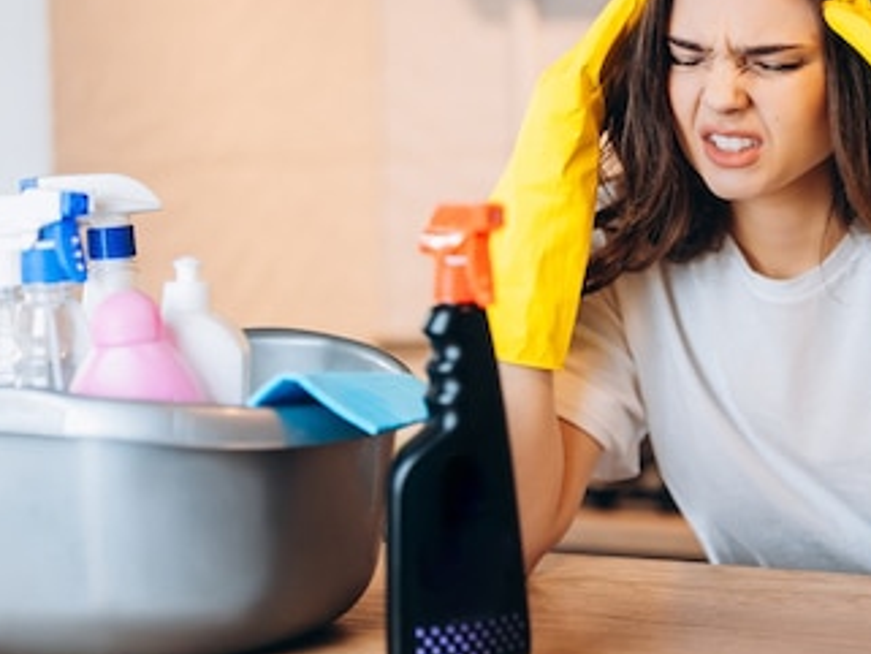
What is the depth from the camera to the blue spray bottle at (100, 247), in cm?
131.7
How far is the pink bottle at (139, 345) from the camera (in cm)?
125.0
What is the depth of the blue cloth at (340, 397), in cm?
124.9
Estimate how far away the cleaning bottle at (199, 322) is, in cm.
131.3
